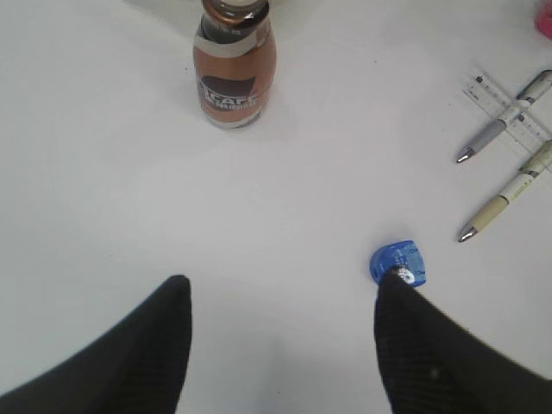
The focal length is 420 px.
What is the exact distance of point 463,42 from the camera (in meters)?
0.40

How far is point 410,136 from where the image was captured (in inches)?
14.72

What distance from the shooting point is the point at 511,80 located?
396 mm

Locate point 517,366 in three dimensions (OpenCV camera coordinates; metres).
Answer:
(0.042, 0.030, 0.075)

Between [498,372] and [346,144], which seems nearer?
[498,372]

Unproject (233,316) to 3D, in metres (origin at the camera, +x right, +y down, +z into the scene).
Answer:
(-0.034, 0.096, 0.328)

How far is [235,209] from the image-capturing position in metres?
0.34

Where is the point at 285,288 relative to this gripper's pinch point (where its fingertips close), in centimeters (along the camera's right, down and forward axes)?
(0.4, 4.4, 21.6)

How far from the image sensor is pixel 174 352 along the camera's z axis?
0.10 meters

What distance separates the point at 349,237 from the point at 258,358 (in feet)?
0.39

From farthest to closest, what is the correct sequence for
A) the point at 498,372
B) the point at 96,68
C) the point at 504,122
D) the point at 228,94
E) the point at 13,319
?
the point at 504,122, the point at 96,68, the point at 13,319, the point at 228,94, the point at 498,372

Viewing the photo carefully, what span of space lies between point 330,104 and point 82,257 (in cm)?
23.6

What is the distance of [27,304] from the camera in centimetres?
31.3

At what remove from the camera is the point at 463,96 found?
38.7 cm

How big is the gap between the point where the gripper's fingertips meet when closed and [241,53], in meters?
0.18

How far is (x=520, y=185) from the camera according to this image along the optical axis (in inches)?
14.58

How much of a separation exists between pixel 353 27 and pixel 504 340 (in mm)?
298

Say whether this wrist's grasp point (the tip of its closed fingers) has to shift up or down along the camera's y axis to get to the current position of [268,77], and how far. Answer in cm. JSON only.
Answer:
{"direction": "up", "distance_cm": 11.1}

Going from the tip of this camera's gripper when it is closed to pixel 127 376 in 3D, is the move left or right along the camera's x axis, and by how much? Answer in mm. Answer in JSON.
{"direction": "left", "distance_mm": 28}

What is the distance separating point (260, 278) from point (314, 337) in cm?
6.3

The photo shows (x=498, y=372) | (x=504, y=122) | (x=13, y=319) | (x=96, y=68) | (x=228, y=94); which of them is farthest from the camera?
(x=504, y=122)

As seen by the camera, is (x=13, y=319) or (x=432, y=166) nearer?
(x=13, y=319)

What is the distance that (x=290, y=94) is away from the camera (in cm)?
36.8

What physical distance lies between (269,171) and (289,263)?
3.06 inches

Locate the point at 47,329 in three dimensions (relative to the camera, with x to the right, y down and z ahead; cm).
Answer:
(-16.6, 9.9, 31.1)

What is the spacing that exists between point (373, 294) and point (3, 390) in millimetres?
281

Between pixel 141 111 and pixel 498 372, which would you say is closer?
pixel 498 372
